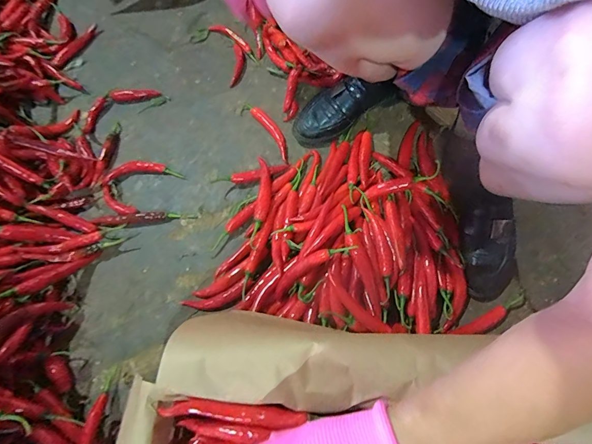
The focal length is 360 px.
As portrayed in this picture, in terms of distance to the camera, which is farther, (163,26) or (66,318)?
(163,26)

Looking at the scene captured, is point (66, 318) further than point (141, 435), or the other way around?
point (66, 318)

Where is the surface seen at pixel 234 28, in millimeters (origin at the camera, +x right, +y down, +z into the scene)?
(-129, -416, 784)

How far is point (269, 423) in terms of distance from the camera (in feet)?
1.08

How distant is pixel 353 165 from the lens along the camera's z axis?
2.019 ft

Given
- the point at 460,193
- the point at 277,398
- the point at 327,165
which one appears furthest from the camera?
the point at 327,165

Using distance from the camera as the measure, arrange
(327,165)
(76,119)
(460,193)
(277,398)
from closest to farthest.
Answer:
(277,398), (460,193), (327,165), (76,119)

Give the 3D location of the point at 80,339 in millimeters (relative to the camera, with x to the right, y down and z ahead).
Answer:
(-339, 187, 603)

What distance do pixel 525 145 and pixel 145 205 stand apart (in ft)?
1.94

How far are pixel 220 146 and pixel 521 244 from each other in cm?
56.3

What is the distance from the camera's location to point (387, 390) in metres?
0.32

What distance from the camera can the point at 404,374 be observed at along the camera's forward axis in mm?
322

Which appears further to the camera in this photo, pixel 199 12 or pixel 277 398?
pixel 199 12

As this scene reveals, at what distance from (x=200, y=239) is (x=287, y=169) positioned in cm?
19.3

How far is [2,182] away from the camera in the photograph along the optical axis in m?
0.65

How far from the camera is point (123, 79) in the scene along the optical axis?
75.3 centimetres

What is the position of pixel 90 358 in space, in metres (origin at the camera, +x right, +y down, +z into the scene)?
(-0.318, 0.213, 0.591)

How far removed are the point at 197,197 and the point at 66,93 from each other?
383 millimetres

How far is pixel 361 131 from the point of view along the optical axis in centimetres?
66.2

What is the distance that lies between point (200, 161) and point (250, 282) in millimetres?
255

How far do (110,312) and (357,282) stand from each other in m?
0.40

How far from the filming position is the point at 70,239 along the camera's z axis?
2.061 ft

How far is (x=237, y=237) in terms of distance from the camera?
2.049ft
